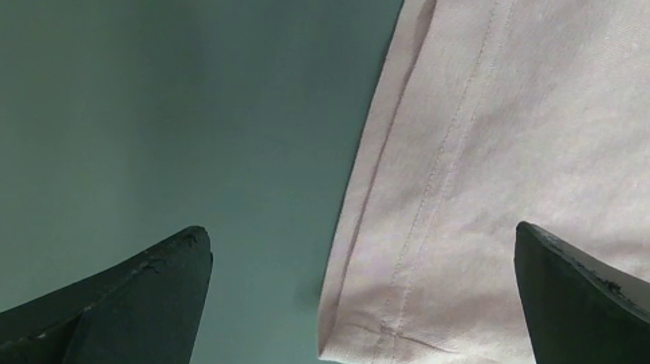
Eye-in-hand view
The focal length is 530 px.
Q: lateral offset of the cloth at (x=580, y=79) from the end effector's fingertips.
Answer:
77 mm right
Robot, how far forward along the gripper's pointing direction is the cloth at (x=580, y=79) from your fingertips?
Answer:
61 mm
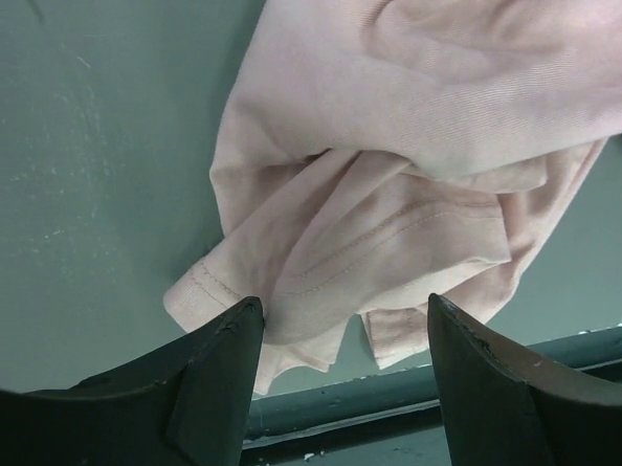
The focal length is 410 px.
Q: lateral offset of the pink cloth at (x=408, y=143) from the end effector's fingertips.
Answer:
20 mm right
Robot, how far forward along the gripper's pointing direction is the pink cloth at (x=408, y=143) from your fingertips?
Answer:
27 mm
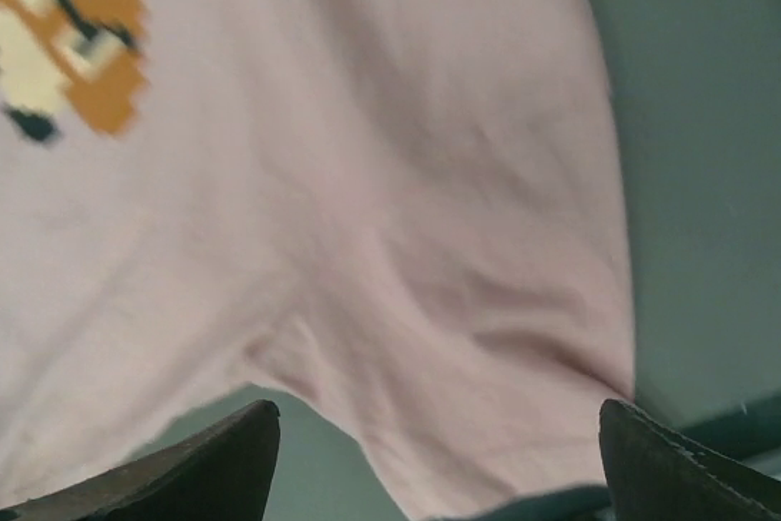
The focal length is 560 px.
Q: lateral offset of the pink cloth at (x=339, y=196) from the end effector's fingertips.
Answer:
47 mm left
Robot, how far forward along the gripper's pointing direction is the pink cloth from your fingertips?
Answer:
131 mm
